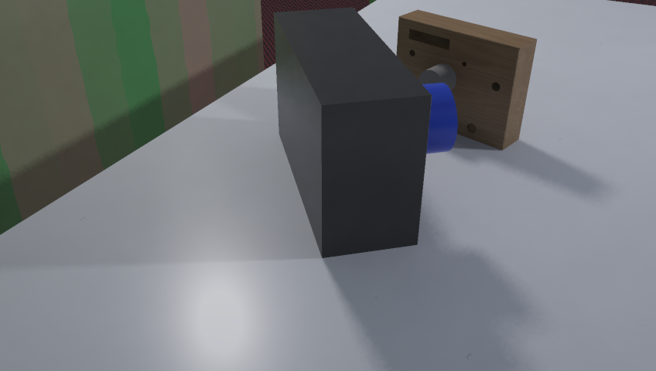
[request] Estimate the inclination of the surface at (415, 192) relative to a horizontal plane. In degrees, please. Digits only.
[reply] 90
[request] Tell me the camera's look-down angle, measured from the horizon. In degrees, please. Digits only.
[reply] 32
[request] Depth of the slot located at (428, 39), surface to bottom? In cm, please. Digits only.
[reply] 1
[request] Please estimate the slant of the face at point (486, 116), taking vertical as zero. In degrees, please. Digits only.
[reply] 0
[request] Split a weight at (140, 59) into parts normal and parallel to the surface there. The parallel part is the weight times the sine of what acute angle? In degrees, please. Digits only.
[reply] 90
